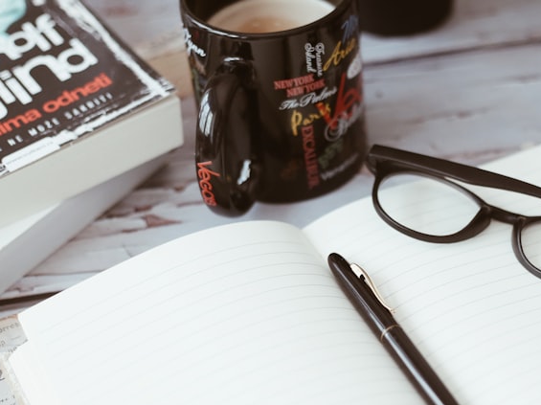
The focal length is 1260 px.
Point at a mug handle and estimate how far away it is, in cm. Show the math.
Position in the image: (226, 140)
Edges: (224, 214), (230, 57)
Size in pixels = sqrt((230 - 224)^2 + (214 - 57)^2) = 157 px
Actual size: about 7.5 cm
Distance from the camera = focal length * actual size / size in pixels = 1260 * 7.5 / 157 = 60.2 cm
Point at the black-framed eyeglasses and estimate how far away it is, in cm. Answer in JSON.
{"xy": [533, 237], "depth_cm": 60.5}
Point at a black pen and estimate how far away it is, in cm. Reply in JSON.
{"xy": [404, 350], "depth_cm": 54.9}
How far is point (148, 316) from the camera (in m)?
0.558
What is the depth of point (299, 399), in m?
0.529
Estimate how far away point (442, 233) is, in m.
0.606
